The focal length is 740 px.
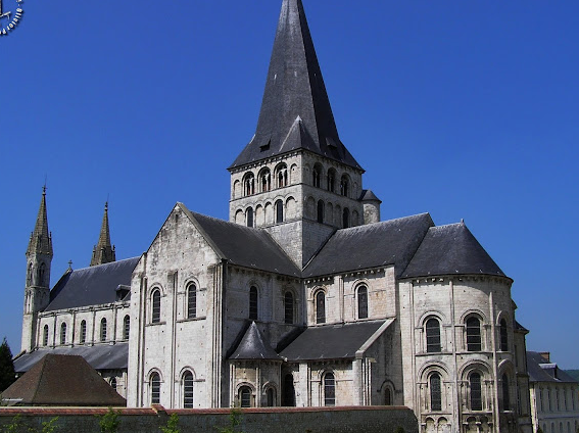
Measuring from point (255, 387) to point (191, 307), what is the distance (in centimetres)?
636

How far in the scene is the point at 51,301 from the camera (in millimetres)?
70205

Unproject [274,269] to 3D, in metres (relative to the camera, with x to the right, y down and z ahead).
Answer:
(-0.93, 3.17, 44.81)

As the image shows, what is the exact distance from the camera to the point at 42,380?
43396mm

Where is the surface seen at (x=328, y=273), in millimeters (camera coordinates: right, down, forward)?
(2334, 3409, 44701)

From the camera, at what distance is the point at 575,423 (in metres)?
72.2

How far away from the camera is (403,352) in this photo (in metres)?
40.7

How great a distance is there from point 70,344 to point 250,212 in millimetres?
24068

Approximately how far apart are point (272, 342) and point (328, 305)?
412cm

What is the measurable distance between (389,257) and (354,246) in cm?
430

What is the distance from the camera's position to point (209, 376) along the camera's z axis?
40.4 m

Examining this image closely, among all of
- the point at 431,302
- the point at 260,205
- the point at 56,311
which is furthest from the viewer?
the point at 56,311

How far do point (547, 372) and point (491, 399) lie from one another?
35.2 metres

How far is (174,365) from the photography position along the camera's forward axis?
141 ft

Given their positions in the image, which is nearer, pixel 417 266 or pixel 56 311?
pixel 417 266

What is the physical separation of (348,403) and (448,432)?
208 inches

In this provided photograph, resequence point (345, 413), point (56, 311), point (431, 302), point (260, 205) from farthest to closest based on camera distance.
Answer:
point (56, 311) > point (260, 205) > point (431, 302) > point (345, 413)

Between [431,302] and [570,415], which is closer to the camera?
[431,302]

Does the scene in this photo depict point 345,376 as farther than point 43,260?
No

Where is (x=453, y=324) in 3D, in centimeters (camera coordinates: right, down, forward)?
(869, 570, 3941)

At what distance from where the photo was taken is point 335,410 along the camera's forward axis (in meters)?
33.4

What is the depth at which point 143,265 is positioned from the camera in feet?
153

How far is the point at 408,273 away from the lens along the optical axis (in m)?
41.6
